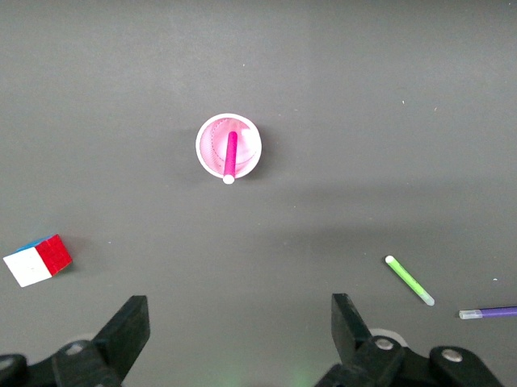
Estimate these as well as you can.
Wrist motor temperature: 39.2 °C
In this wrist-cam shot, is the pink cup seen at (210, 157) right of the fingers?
Nope
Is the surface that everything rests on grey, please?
Yes, the surface is grey.
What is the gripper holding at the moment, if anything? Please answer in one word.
Nothing
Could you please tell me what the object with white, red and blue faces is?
It is a cube.
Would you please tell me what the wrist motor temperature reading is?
The wrist motor temperature reading is 39.2 °C.
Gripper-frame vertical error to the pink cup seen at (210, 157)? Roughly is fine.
9 cm up
